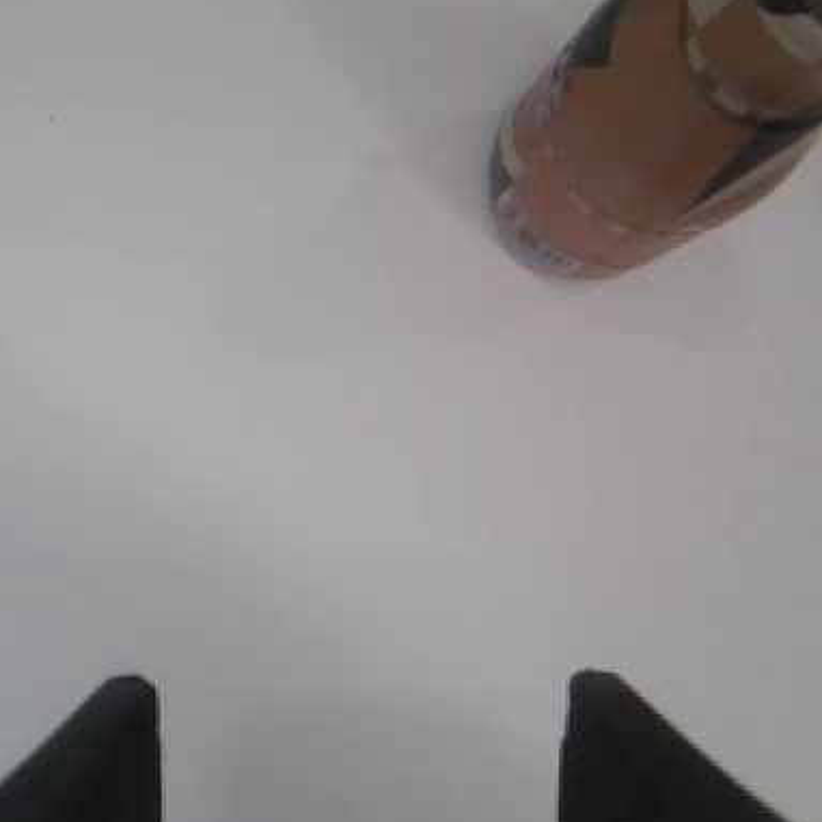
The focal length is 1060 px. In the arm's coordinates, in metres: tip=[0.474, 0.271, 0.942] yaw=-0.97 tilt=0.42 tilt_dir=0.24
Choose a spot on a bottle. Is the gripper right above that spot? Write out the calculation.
Bottle: pixel (685, 98)
Where the gripper would land: (257, 601)
Offset right in the picture ≈ 0.075 m
Offset up in the picture ≈ 0.105 m
Picture right, in the arm's axes = (cos(yaw), sin(yaw)) = (cos(-0.97), sin(-0.97)) = (0.565, -0.825)
Picture up, in the arm's axes = (-sin(yaw), cos(yaw)) = (0.825, 0.565)
Move = offset right * picture right + offset up * picture up = 0.075 * (0.565, -0.825) + 0.105 * (0.825, 0.565) = (0.129, -0.003) m
New position = tip + move = (0.474, 0.271) + (0.129, -0.003) = (0.603, 0.268) m
Length of the move = sqrt(0.129^2 + (-0.003)^2) = 0.129 m
Lined up (within 0.02 m)? 0.129 >= 0.02, so no
